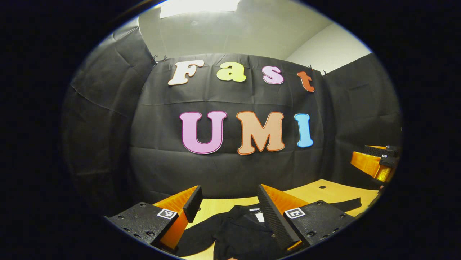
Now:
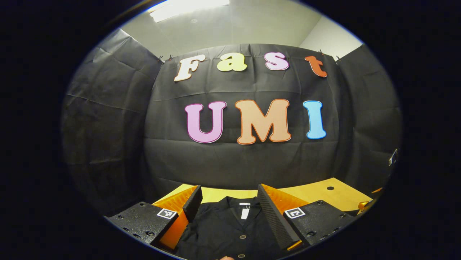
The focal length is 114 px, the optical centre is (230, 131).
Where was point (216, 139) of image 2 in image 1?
[216, 150]
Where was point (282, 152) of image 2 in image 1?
[277, 161]
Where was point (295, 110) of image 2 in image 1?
[288, 122]
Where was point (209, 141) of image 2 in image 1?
[208, 151]
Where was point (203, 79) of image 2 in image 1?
[201, 86]
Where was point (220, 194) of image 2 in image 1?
[226, 204]
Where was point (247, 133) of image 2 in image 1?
[247, 143]
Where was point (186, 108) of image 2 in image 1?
[182, 116]
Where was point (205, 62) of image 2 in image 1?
[203, 68]
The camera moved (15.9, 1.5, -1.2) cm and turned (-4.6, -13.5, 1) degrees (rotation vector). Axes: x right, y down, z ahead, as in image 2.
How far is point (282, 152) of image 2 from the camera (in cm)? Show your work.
Same point in image 1: (277, 161)
Lens distortion: too large to triangulate
Depth by eye ~ 61.8 cm
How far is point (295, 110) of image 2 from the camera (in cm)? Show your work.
Same point in image 1: (288, 122)
Lens distortion: too large to triangulate
Depth by eye ~ 61.9 cm
